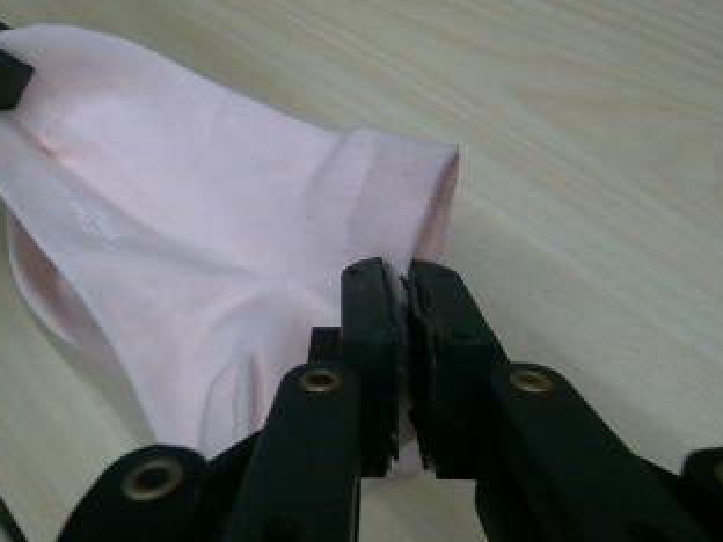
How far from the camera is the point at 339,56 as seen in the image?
226mm

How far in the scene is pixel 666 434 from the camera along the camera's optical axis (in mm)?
150

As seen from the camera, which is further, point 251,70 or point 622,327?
point 251,70

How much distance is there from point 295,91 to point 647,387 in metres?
0.177

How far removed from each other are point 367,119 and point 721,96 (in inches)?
5.30

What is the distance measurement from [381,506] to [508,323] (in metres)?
0.071

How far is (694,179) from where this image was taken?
180mm

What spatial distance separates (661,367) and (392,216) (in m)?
0.106

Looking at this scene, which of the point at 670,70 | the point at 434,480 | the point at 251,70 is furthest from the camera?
the point at 251,70

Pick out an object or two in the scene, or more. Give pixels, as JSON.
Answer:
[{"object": "sock", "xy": [212, 214]}]

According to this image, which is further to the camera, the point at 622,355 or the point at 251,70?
the point at 251,70

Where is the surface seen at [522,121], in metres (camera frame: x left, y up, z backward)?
(-0.063, 0.059, -0.199)

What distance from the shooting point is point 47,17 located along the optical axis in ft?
0.885

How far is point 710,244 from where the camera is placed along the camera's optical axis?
17.0cm

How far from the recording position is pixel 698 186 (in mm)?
178

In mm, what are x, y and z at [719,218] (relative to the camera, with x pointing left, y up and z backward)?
(-122, 18, -173)

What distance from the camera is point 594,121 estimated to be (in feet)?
0.637

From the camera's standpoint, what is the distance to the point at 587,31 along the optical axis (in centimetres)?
21.2
